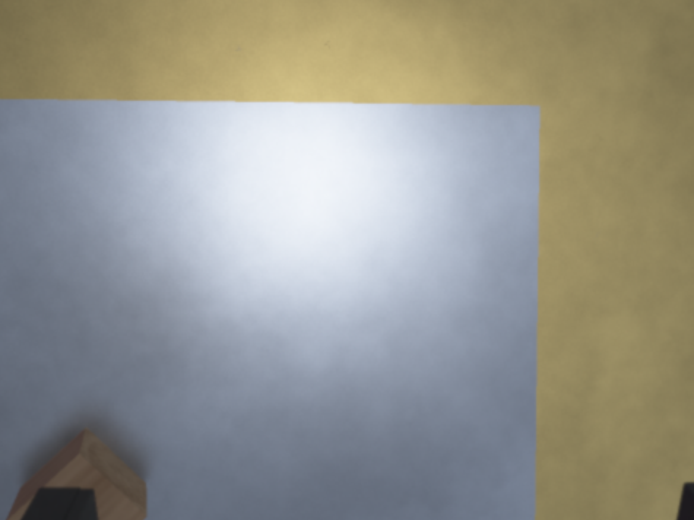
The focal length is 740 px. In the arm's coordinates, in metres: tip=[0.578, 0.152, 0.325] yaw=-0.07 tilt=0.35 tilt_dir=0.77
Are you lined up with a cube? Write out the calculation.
Cube: at (91, 472)
Spot straight below the gripper: (227, 317)
Error right in the picture ≈ -0.059 m
Error up in the picture ≈ -0.054 m
Picture right, in the arm's axes = (cos(yaw), sin(yaw)) = (cos(-0.07), sin(-0.07)) = (0.998, -0.070)
Picture up, in the arm's axes = (-sin(yaw), cos(yaw)) = (0.070, 0.998)
Move = error right × picture right + error up × picture up = -0.059 × (0.998, -0.070) + (-0.054) × (0.070, 0.998) = (-0.063, -0.050) m
Target = tip + move = (0.578, 0.152) + (-0.063, -0.050) = (0.515, 0.102) m
Distance to move = √((-0.063)² + (-0.050)²) = 0.080 m
Lined up (within 0.02 m)? 0.080 ≥ 0.02, so no
